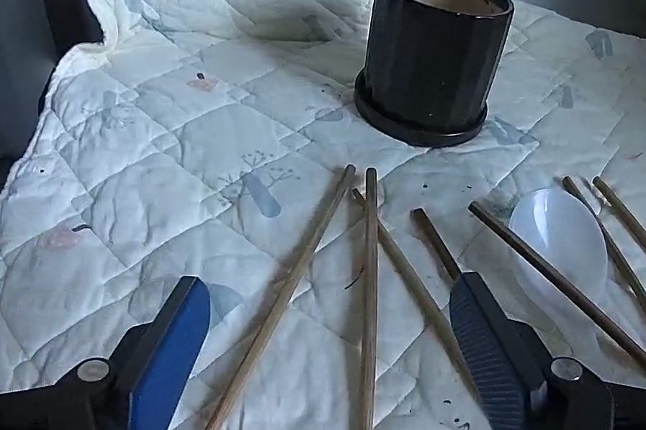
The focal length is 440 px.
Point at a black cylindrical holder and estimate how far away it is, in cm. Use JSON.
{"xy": [433, 54], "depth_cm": 29.1}
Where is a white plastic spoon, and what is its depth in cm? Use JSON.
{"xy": [562, 241], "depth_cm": 26.1}
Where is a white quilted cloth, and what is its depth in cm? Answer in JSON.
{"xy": [155, 169], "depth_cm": 29.5}
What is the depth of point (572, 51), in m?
0.47
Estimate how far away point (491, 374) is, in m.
0.08
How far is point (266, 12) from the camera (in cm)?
43.3
